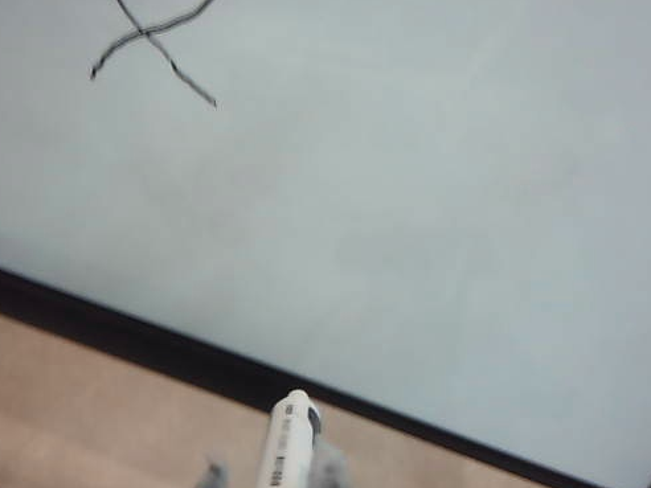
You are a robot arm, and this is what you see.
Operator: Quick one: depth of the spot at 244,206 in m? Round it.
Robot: It's roughly 0.33m from the lens.
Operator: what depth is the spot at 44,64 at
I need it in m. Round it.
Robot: 0.33m, roughly.
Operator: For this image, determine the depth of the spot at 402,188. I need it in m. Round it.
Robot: 0.29m.
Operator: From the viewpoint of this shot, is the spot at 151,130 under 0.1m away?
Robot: No.
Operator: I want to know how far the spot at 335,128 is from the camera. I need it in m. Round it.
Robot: Estimated at 0.29m.
